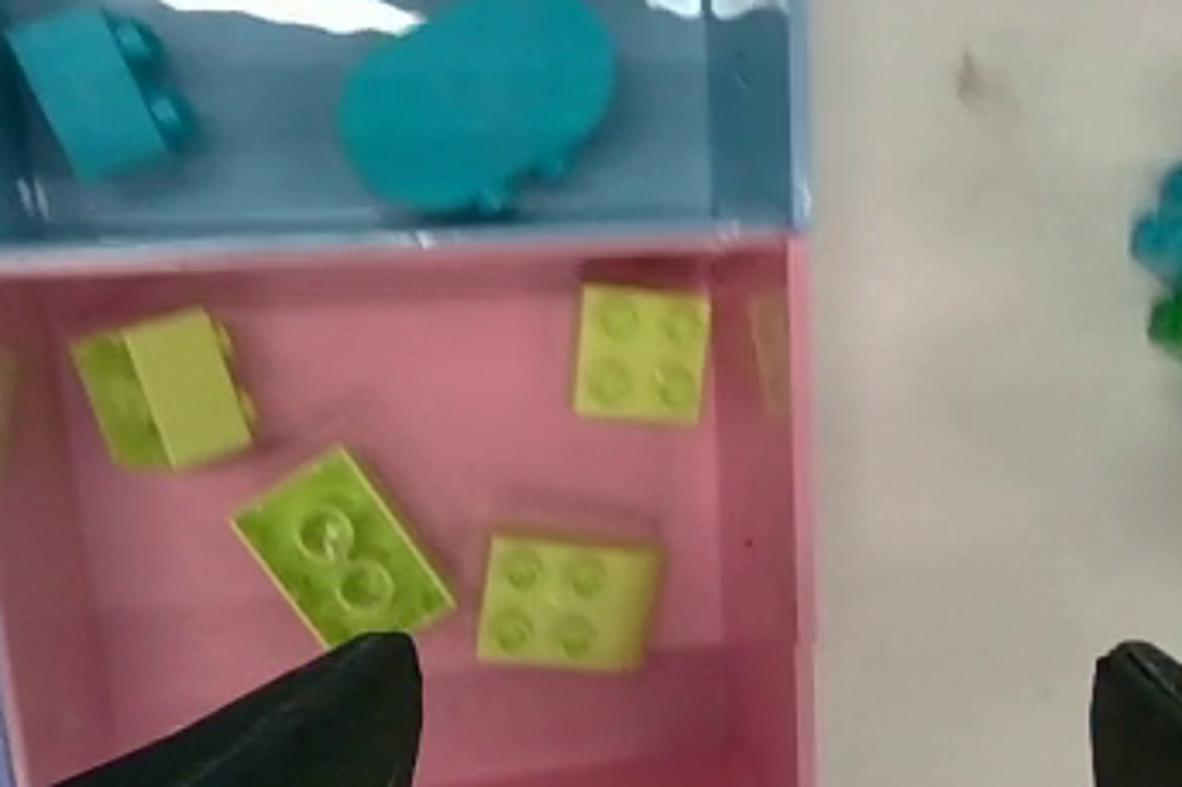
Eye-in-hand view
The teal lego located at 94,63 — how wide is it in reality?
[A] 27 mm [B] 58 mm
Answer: [A]
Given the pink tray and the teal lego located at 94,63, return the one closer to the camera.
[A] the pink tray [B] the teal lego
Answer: [B]
